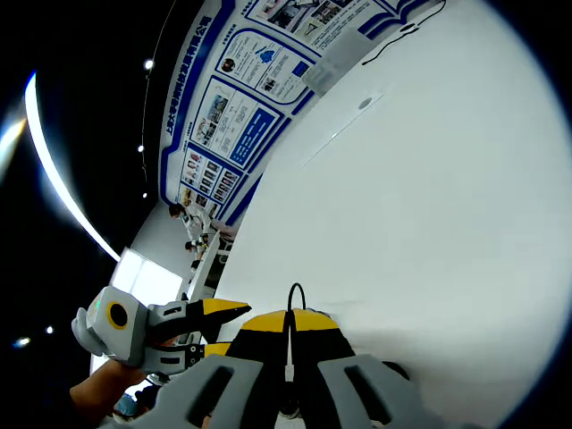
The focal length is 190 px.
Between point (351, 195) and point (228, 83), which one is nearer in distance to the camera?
point (351, 195)

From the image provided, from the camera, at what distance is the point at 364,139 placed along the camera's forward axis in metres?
0.262

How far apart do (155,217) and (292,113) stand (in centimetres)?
397.3

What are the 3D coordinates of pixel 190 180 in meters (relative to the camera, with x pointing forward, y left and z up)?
(3.223, 1.894, 0.773)

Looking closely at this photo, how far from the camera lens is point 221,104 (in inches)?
76.61

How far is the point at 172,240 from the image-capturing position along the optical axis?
383.8 cm

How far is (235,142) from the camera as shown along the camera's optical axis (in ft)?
7.976

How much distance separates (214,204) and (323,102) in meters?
3.430

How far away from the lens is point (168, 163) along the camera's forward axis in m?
2.904

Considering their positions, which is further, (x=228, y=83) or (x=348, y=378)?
(x=228, y=83)

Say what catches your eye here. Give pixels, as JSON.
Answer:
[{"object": "thin black rubber ring", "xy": [291, 291]}]

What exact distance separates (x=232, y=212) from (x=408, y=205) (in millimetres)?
3856

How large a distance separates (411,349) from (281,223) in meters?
0.333

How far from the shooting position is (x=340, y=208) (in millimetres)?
236

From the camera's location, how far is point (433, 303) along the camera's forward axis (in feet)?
0.283

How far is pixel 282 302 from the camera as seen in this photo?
239mm

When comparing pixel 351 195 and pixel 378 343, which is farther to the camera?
pixel 351 195

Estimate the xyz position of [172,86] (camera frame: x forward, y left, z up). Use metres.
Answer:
(1.685, 1.568, 1.817)
